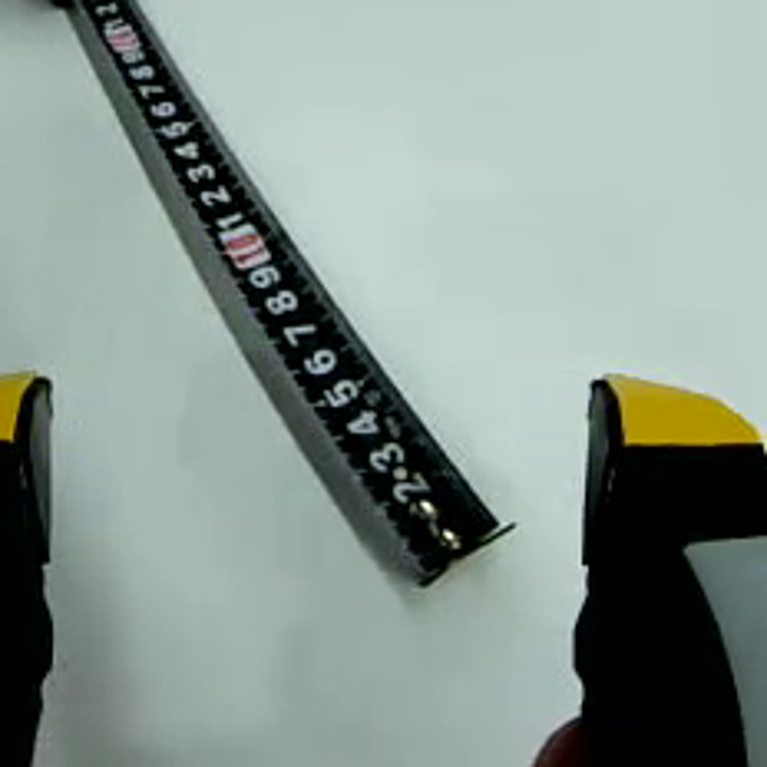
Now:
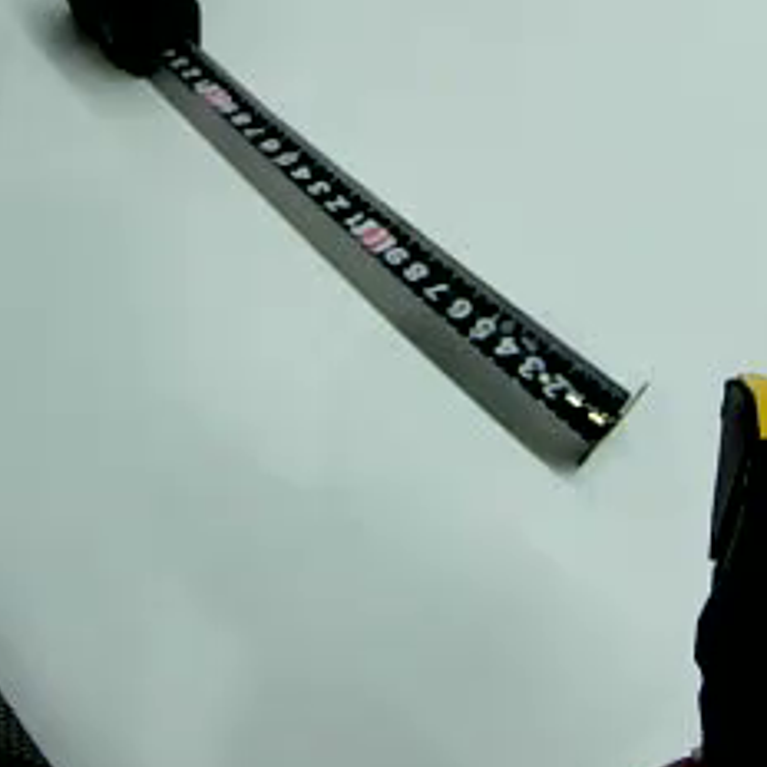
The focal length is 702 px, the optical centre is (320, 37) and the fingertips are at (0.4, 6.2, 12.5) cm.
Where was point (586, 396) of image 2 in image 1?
[444, 510]
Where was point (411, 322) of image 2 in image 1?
[262, 363]
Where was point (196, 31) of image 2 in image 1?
out of view
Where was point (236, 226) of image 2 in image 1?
[108, 202]
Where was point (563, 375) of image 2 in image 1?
[425, 476]
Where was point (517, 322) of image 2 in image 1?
[385, 396]
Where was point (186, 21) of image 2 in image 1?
out of view
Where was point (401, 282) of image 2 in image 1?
[258, 315]
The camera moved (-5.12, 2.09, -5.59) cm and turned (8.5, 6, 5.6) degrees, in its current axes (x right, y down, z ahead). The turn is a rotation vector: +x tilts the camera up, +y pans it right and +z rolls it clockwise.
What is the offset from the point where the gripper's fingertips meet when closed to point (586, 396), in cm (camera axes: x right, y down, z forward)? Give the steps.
Same point in image 1: (444, 510)
Lens distortion: too large to triangulate
Depth ≈ 17.5 cm
Right of the camera ≈ 7.8 cm
Down from the camera ≈ 10.5 cm
From the fingertips = (right, down, depth) - fingertips = (7.8, 10.5, 17.5) - (0.4, 6.2, 12.5) = (7.4, 4.3, 5.0) cm
Would the fingertips close on that exact spot? no
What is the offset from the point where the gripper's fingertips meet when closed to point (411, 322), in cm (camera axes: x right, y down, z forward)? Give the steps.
Same point in image 1: (262, 363)
Lens distortion: noticeable, but triangulation still works here
With the camera's turn undone = (262, 363) rotated by (-8.5, -6, -5.6) degrees = (220, 514)
Parallax in y = 514 - 322 = 192 px
Pixels from centre = 514 - 37 = 477 px
Depth = (focal length · move down - pixels from centre · move ahead) / parallax = (702 · 2.09 - 477 · (-5.59)) / 192 = (1467.18 - (-2666.43)) / 192 = 4133.61 / 192 = 21.5 cm
Right of the camera ≈ 3.0 cm
Down from the camera ≈ 9.4 cm
From the fingertips = (right, down, depth) - fingertips = (3.0, 9.4, 21.5) - (0.4, 6.2, 12.5) = (2.6, 3.2, 9.0) cm
Would the fingertips close on that exact spot? no
